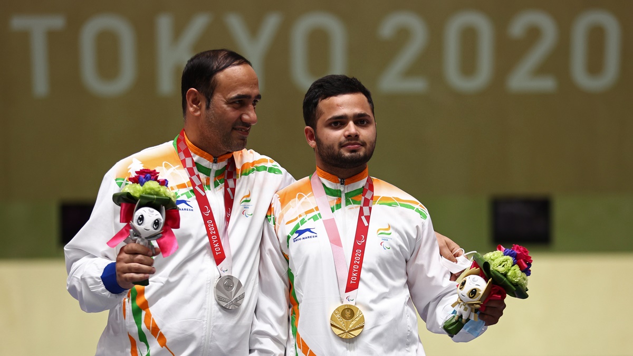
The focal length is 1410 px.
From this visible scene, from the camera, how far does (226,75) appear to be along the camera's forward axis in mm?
5488

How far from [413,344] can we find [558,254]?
658cm

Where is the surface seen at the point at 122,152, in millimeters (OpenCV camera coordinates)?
(-1563, -201, 11320)

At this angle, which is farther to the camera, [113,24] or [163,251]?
[113,24]

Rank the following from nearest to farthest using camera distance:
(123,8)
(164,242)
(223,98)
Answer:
(164,242) → (223,98) → (123,8)

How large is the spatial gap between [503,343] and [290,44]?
300cm

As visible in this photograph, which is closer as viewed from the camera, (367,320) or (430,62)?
(367,320)

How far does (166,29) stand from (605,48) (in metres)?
3.51

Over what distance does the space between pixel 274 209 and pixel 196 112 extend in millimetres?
500

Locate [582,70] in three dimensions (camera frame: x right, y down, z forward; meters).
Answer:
(2.13, -0.86, 11.29)

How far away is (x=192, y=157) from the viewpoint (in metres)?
5.59

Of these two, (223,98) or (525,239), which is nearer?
(223,98)

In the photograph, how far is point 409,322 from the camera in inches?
205

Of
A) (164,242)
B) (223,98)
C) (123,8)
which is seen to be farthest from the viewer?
(123,8)

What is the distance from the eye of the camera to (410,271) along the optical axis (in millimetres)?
5383

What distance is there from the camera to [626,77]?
37.2 feet

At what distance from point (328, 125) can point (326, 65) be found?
5.82 m

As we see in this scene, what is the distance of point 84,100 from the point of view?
11.3 metres

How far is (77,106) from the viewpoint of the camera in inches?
444

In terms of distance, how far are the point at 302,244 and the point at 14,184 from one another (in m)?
6.53

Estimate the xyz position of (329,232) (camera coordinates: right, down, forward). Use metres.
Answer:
(0.05, 0.20, 5.32)

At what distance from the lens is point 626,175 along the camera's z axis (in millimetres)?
11422

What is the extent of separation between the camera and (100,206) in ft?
17.3
